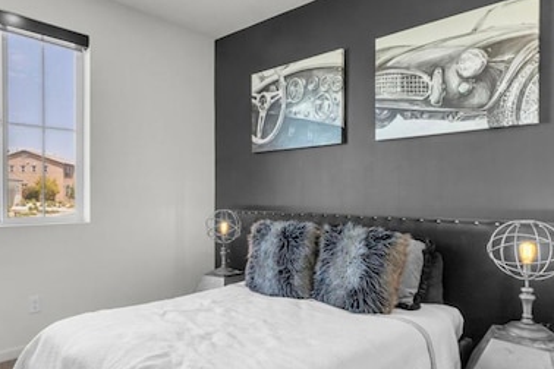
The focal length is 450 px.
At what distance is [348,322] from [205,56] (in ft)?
9.46

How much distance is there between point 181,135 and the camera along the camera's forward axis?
3859mm

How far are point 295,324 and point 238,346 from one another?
1.30 feet

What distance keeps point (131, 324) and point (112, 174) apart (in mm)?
1716

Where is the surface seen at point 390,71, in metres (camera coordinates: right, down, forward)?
(0.71, -0.72, 3.00)

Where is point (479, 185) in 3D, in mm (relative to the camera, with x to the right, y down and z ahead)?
(1122, 9, 2675)

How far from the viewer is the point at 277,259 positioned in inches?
106

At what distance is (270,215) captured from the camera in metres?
3.64

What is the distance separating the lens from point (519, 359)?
202 cm

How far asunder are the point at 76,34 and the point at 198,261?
210cm

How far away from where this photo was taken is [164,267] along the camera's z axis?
12.1 ft

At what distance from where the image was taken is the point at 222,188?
409 cm

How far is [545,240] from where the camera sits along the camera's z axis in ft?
7.77

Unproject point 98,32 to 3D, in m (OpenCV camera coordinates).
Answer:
(-1.33, -1.12, 3.24)

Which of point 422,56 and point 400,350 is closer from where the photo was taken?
point 400,350

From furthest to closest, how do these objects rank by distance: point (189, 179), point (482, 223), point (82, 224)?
point (189, 179)
point (82, 224)
point (482, 223)

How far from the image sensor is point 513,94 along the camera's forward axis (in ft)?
8.34

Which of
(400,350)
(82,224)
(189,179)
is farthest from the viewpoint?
(189,179)

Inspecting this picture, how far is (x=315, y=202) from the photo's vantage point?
341cm

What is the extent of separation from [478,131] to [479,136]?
0.11 ft

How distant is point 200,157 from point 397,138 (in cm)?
180

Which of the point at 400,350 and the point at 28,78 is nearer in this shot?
the point at 400,350
